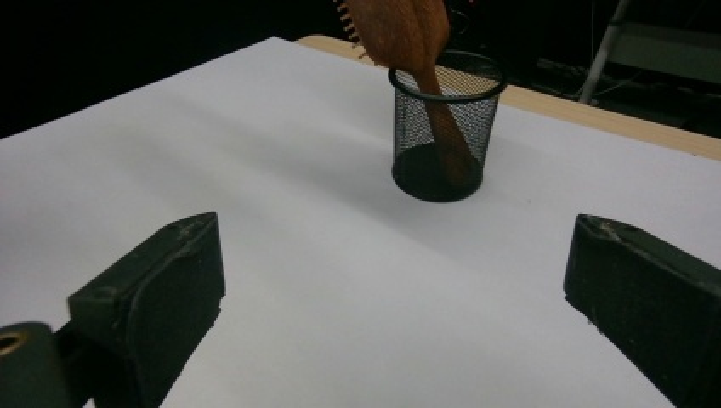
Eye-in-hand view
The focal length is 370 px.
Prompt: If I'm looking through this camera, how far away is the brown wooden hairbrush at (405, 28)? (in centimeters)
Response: About 26.6 cm

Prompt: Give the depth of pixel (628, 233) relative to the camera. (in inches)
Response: About 2.9 in

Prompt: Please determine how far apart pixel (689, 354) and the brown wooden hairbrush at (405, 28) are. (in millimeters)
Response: About 256 mm

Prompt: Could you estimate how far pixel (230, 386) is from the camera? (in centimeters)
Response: About 21.1 cm

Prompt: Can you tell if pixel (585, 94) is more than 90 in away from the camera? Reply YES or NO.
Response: NO

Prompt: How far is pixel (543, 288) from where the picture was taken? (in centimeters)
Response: About 25.1 cm

